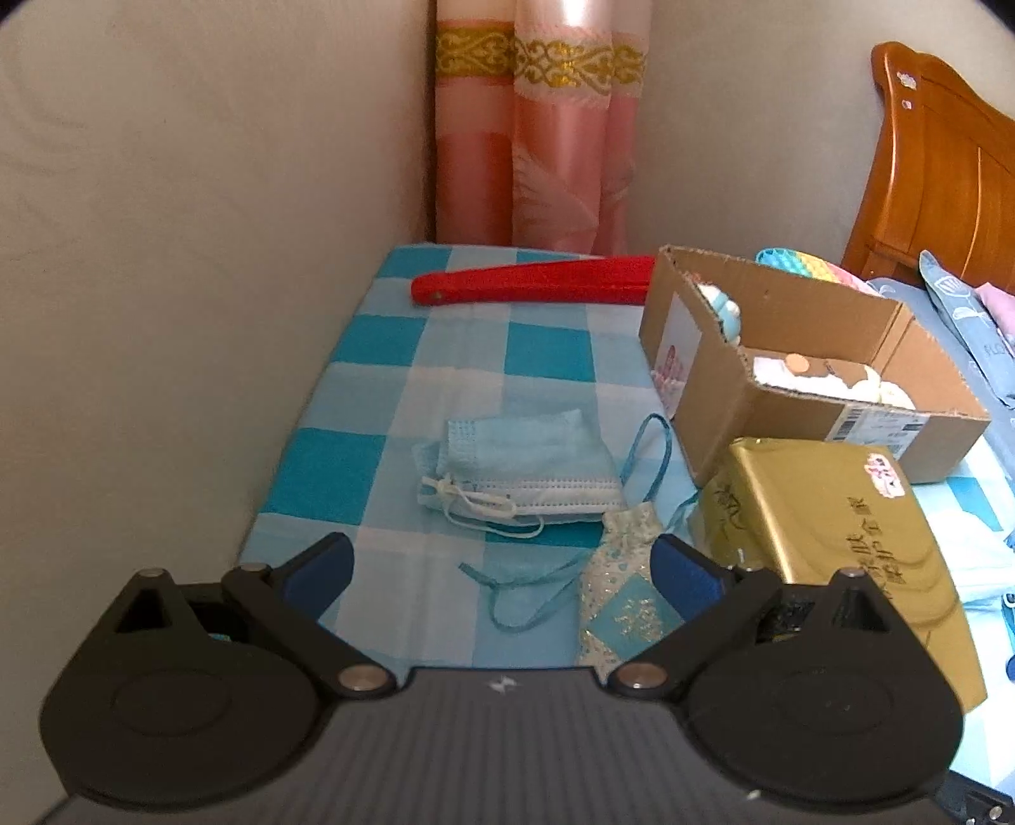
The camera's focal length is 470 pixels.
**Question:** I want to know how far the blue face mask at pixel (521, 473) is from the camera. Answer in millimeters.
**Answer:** Approximately 190 mm

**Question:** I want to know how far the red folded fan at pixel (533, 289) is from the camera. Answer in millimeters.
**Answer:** Approximately 338 mm

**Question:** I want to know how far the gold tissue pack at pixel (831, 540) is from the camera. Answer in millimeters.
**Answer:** Approximately 131 mm

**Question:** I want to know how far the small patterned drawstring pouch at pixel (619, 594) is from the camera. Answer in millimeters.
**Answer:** Approximately 163 mm

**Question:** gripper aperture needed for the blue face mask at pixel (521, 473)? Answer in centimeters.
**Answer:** Approximately 4.6 cm

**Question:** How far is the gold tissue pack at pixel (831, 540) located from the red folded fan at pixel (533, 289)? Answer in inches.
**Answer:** Approximately 10.5 in

